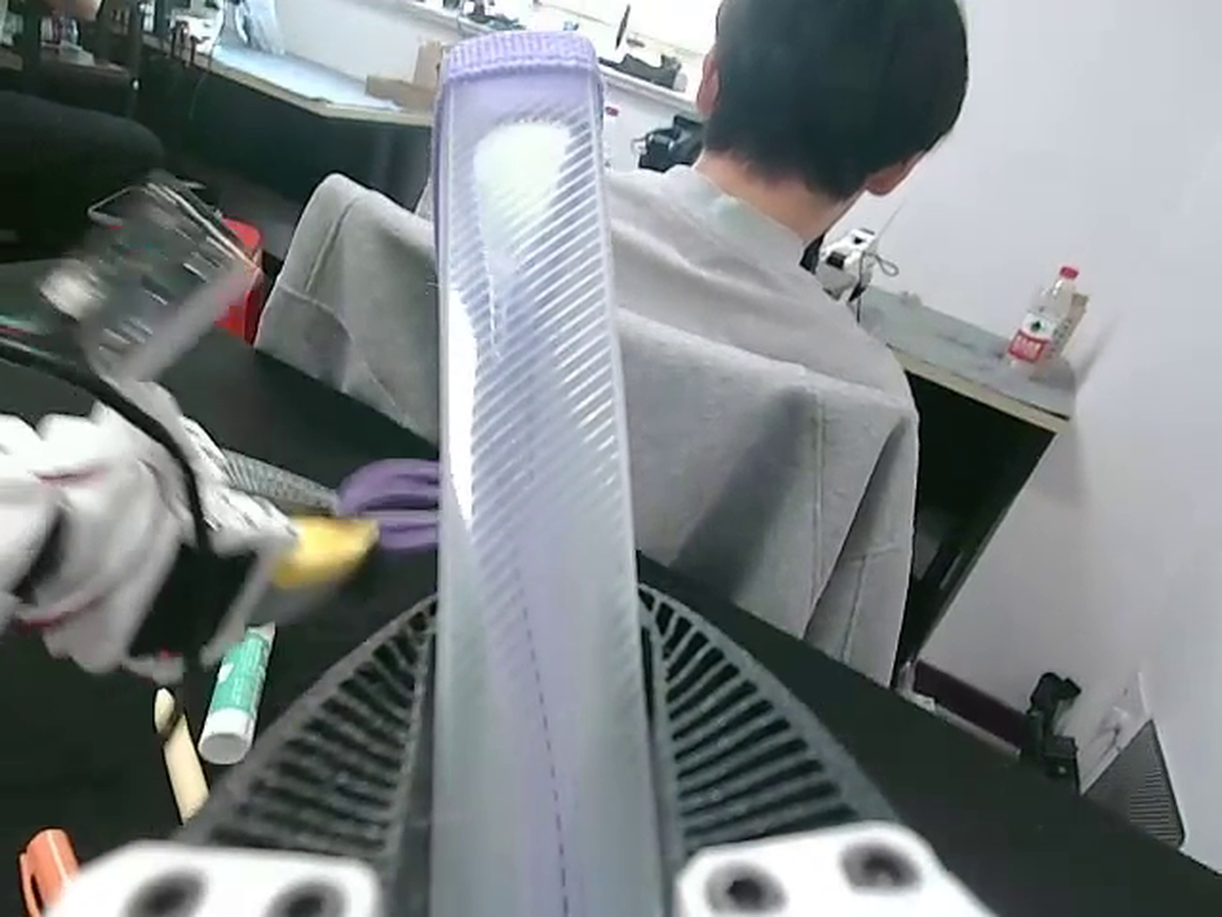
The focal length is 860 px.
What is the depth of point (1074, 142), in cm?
178.7
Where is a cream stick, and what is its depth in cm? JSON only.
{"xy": [178, 755], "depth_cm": 34.6}
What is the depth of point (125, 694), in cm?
37.1
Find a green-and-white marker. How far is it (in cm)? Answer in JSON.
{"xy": [239, 698], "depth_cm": 36.0}
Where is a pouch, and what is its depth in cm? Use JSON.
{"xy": [526, 383], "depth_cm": 12.0}
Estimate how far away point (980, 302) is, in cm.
194.5
